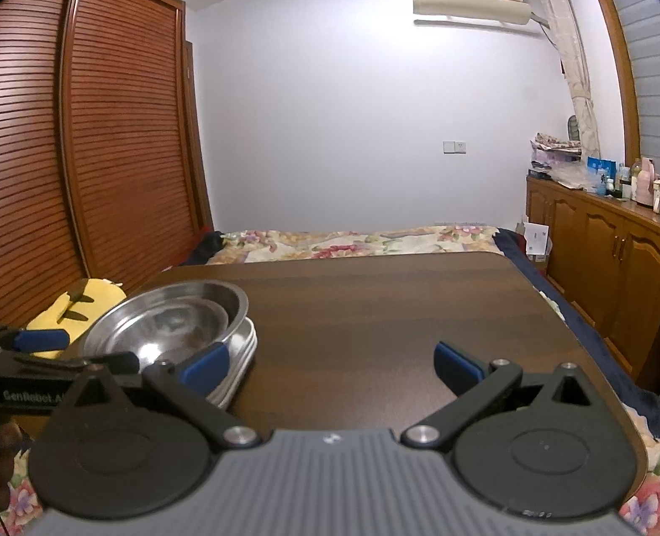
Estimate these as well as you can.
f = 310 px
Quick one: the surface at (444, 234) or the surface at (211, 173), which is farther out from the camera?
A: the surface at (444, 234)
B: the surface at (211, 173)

B

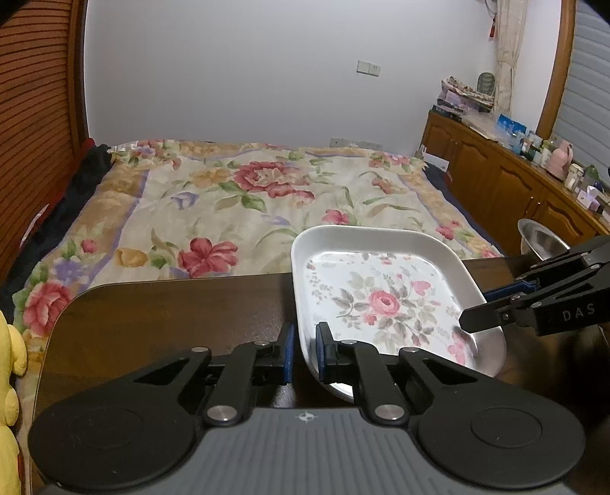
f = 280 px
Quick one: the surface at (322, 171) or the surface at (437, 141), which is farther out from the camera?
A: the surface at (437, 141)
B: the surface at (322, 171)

A

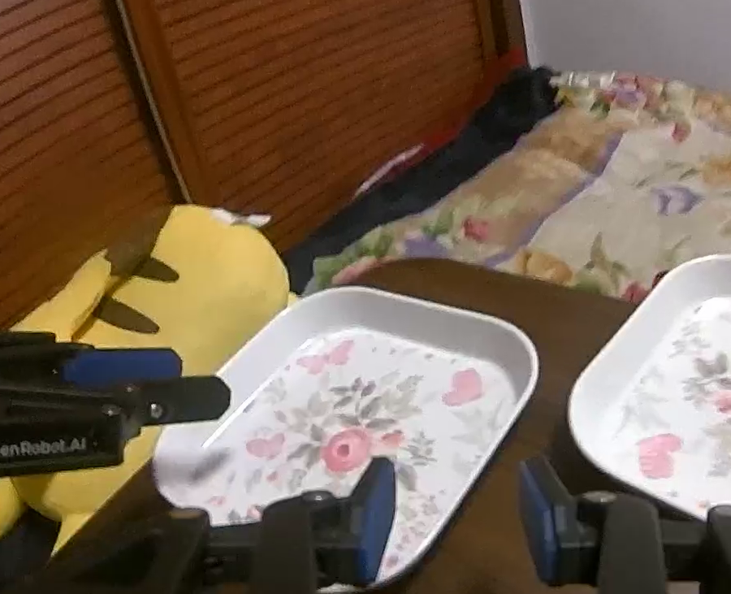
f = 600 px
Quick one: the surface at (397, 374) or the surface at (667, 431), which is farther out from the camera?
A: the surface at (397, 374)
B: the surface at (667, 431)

A

